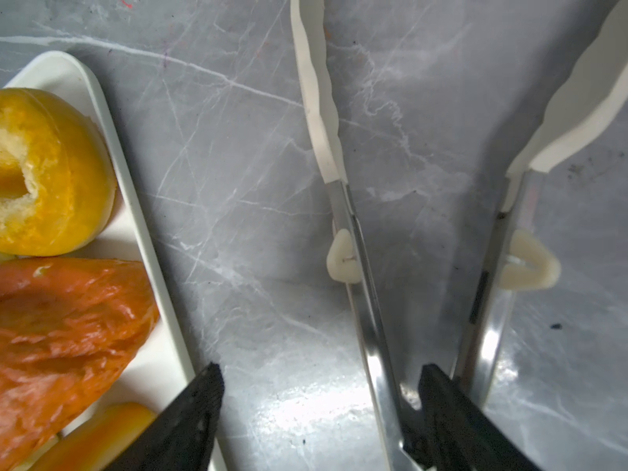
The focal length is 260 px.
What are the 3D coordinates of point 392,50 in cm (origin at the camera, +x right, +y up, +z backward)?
(3.6, 8.0, -11.9)

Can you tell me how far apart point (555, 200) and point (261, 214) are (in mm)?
129

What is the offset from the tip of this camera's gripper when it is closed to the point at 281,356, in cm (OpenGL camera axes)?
(-1.7, -1.1, -4.3)

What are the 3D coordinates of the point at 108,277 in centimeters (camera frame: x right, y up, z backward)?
(-10.3, -2.0, -13.6)

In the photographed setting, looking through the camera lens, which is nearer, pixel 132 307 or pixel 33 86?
pixel 132 307

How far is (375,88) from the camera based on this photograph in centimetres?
12.2

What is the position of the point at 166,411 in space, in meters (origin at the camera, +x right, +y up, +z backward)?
(-0.038, -0.043, -0.071)

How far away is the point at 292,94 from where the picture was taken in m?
0.134

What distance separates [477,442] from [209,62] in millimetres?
187

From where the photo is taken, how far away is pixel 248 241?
0.142 metres

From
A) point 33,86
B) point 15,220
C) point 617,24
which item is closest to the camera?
point 617,24

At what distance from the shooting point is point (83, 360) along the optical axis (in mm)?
122

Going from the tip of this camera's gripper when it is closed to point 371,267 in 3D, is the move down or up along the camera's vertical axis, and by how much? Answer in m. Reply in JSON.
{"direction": "up", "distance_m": 0.034}

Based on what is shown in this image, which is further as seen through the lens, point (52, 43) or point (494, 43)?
point (52, 43)

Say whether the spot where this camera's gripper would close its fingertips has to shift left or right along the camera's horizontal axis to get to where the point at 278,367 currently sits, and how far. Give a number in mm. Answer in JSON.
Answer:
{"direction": "left", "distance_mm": 19}

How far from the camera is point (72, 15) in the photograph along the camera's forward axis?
174 mm

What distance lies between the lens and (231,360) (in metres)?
0.147

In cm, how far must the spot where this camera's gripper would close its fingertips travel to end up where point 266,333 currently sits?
5.1

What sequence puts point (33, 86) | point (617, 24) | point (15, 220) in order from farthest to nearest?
1. point (33, 86)
2. point (15, 220)
3. point (617, 24)

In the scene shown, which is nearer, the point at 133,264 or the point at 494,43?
the point at 494,43

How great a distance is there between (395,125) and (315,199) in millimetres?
49

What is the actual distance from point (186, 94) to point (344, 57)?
9.2 centimetres

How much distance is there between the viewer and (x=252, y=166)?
0.141 meters

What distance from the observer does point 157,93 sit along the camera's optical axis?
15.6 cm

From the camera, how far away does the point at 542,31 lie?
103mm

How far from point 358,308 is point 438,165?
6.8 centimetres

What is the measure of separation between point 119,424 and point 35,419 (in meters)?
0.040
